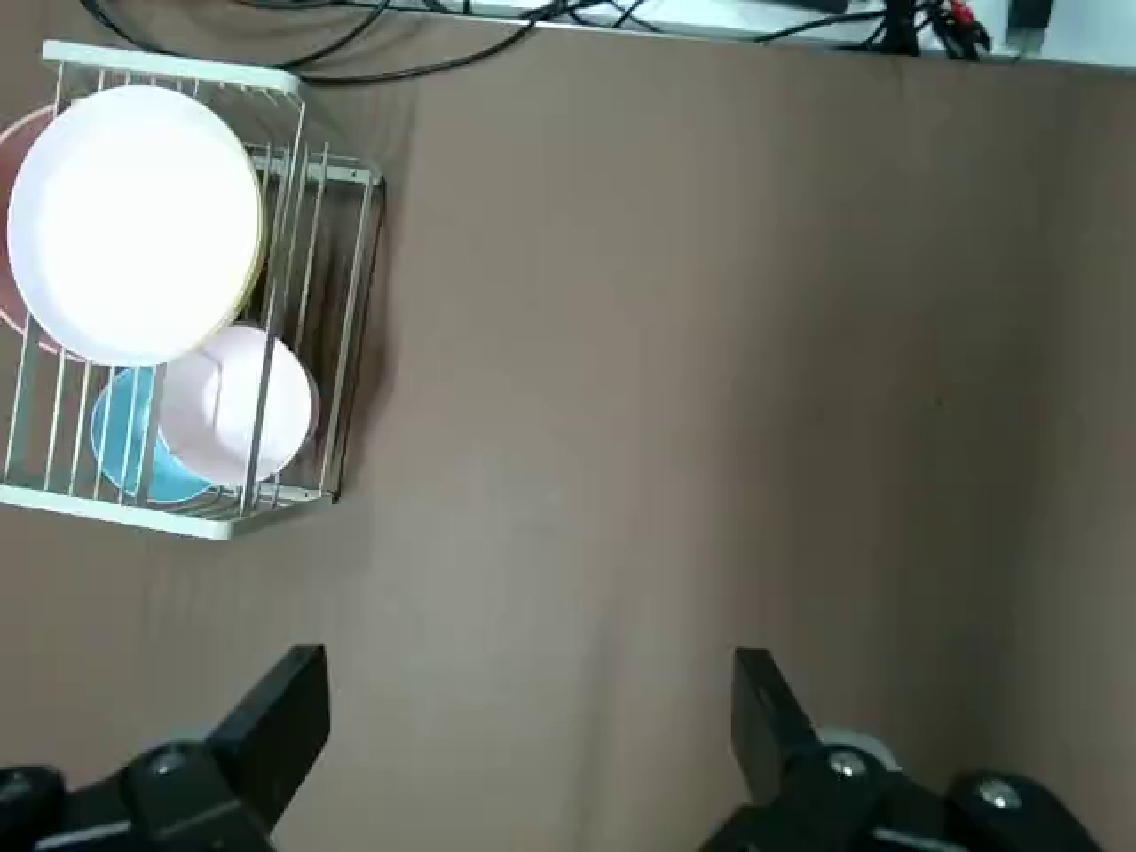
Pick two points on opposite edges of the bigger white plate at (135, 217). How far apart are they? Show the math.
Actual size ≈ 18.2 cm
Opposite edges: (134, 86), (134, 364)
Size in the image = 364 − 86 = 278 px
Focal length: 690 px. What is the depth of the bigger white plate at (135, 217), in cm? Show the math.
Distance = focal length × actual size ÷ size in the image = 690 × 18.2 ÷ 278 = 45.2 cm
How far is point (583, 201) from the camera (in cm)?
62.1
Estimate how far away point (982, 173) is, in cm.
59.9
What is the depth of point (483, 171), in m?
0.63
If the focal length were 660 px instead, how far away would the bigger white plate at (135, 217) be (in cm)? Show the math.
Distance = focal length × actual size ÷ size in the image = 660 × 18.2 ÷ 278 = 43.2 cm
